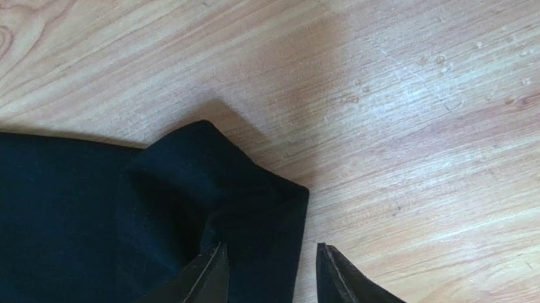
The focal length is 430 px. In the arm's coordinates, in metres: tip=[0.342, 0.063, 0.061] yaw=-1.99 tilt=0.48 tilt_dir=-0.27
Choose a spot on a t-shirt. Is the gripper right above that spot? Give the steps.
T-shirt: pixel (252, 206)
Spot straight below the gripper: (278, 212)
Error right in the image ~ -0.011 m
Error up in the image ~ 0.003 m
Image right, in the arm's axes = (cos(yaw), sin(yaw)) = (cos(-1.99), sin(-1.99)) = (-0.407, -0.913)
Image up, in the arm's axes = (-sin(yaw), cos(yaw)) = (0.913, -0.407)
Move = error right * image right + error up * image up = -0.011 * (-0.407, -0.913) + 0.003 * (0.913, -0.407) = (0.007, 0.009) m
New position = tip + move = (0.342, 0.063) + (0.007, 0.009) = (0.349, 0.072) m
Distance to move = sqrt(0.007**2 + 0.009**2) = 0.011 m
Lined up (within 0.02 m)? 0.011 < 0.02, so yes
